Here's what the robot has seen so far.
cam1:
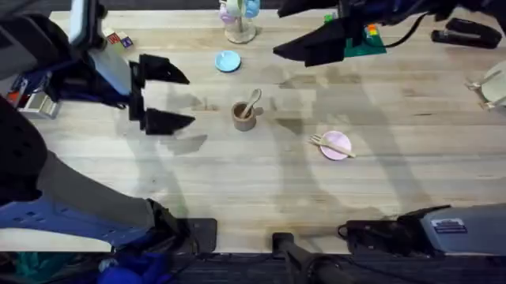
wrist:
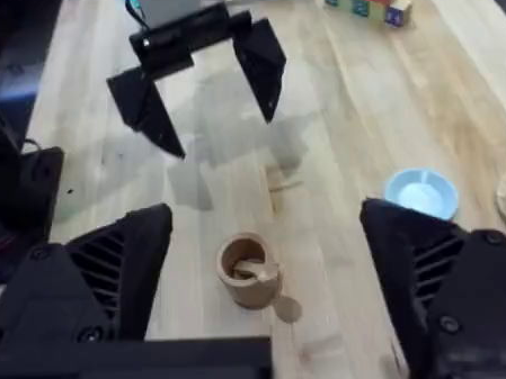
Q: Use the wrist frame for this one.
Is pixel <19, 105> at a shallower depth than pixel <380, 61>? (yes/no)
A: No.
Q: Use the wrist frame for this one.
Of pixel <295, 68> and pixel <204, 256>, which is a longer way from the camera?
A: Pixel <295, 68>.
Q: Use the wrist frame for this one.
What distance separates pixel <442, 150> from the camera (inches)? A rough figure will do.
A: Approximately 20 inches.
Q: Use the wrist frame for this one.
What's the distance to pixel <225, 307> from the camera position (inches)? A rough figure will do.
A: Approximately 18 inches.
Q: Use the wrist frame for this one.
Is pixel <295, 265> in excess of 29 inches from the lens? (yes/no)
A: No.
